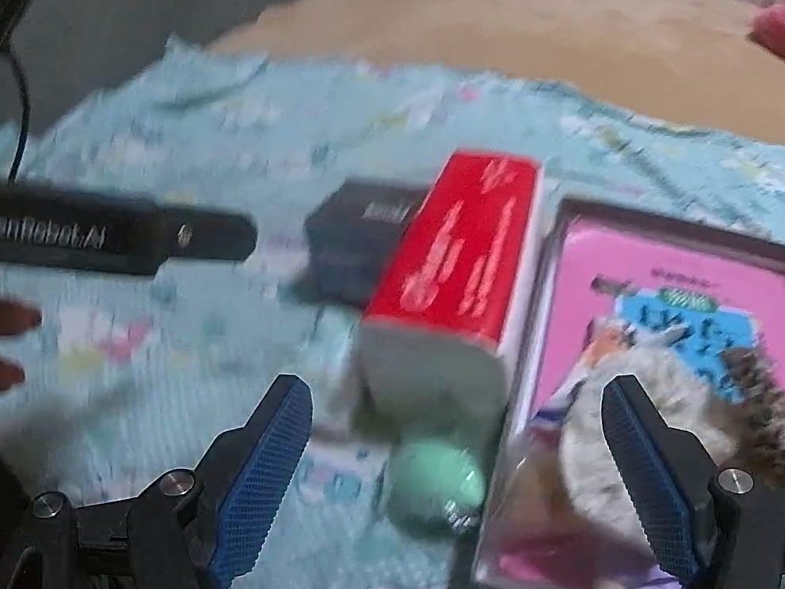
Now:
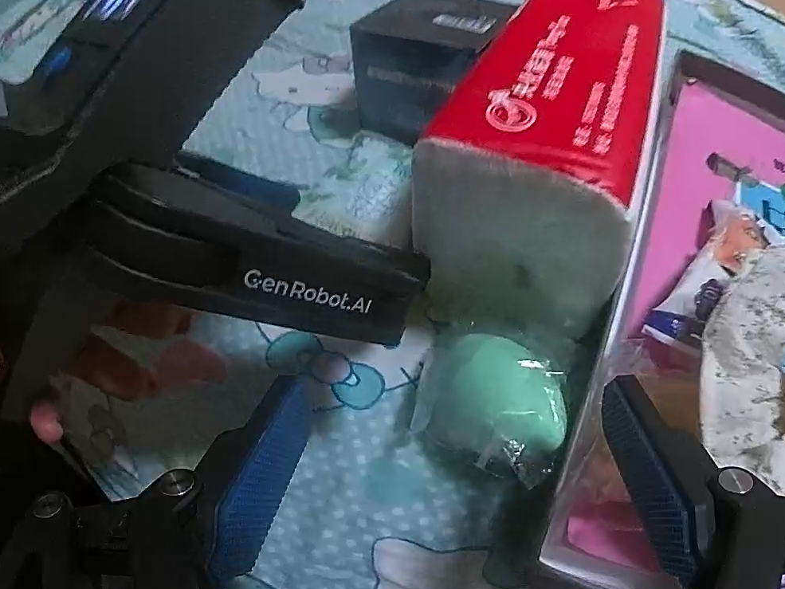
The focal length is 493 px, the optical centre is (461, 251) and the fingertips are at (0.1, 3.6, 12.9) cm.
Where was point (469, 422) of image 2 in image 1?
[419, 497]
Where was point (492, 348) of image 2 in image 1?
[429, 446]
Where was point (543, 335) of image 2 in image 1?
[464, 433]
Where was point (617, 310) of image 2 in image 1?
[513, 412]
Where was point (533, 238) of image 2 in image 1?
[447, 373]
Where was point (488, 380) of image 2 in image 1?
[428, 467]
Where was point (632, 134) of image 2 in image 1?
[503, 294]
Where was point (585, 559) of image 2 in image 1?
[518, 582]
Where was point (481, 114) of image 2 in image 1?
[398, 300]
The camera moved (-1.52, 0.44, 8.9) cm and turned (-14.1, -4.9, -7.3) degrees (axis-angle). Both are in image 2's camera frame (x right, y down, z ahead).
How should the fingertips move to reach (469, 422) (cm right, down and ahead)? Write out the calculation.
Same point in image 1: (419, 497)
Lens distortion: too large to triangulate
Depth by eye ≈ 15.5 cm
Right of the camera ≈ 0.3 cm
Down from the camera ≈ 5.6 cm
From the fingertips = (right, down, depth) - fingertips = (0.3, 5.6, 15.5) - (0.1, 3.6, 12.9) = (0.2, 2.0, 2.6) cm
If I closed now, would that point be between the fingertips? no
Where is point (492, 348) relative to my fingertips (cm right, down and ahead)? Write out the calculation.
Same point in image 1: (429, 446)
Lens distortion: too large to triangulate
Depth by eye ≈ 17.2 cm
Right of the camera = (x - centre x) · depth / focal length = (492 - 461) · 17.2 / 493 = 1.1 cm
Down from the camera = (y - centre y) · depth / focal length = (348 - 251) · 17.2 / 493 = 3.4 cm
From the fingertips = (right, down, depth) - fingertips = (1.1, 3.4, 17.2) - (0.1, 3.6, 12.9) = (1.0, -0.2, 4.3) cm
If I closed now, would that point be between the fingertips? no
